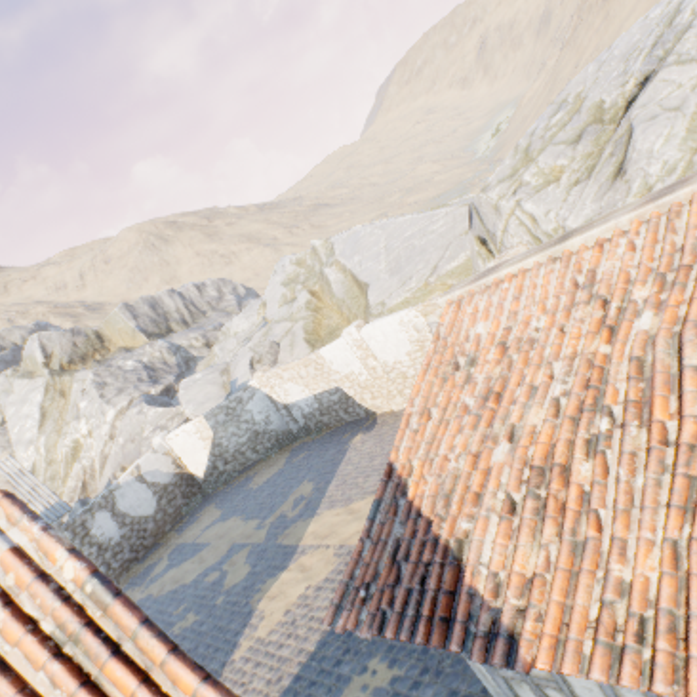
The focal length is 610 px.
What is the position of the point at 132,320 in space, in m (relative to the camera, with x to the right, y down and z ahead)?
(-16.36, -1.99, 45.49)

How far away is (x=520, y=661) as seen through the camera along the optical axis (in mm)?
3929

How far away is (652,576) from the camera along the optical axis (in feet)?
12.0

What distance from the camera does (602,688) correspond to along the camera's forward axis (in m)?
5.13

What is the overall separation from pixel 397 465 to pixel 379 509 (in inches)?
20.7

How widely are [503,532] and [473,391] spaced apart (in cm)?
178

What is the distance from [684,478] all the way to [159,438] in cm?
2496

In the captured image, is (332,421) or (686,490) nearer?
(686,490)

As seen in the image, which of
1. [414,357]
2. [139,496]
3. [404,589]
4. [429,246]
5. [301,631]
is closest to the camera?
[404,589]

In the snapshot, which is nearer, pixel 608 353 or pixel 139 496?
pixel 608 353

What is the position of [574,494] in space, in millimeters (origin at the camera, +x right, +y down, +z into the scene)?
(1625, 1064, 4429)

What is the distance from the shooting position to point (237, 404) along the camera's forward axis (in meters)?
25.7

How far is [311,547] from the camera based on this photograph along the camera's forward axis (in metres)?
15.1

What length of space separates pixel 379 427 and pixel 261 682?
10052mm

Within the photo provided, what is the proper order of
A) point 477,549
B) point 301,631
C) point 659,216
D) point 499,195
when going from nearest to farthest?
point 477,549
point 659,216
point 301,631
point 499,195

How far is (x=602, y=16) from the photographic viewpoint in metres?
74.1

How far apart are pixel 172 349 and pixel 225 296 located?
42.5 feet

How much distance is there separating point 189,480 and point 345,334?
37.7ft

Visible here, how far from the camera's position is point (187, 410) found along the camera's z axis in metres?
28.6

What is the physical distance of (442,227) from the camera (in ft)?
72.8

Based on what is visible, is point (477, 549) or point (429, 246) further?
point (429, 246)

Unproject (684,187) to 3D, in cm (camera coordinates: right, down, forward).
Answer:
(297, -141, 563)

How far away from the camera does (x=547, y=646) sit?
3.83 metres
